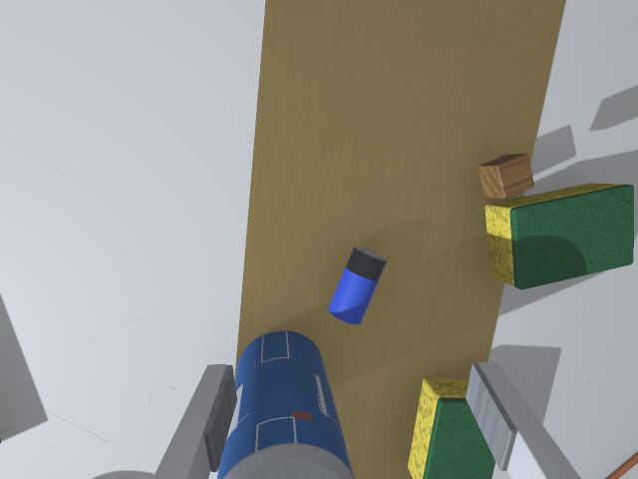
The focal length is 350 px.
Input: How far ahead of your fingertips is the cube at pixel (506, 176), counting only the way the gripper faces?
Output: ~139 mm
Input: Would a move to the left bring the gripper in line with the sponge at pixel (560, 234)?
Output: no
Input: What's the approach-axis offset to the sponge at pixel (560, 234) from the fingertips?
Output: ~125 mm
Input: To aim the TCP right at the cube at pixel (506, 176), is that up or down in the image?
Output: up
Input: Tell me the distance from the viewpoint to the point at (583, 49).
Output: ~257 mm
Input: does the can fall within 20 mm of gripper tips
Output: no
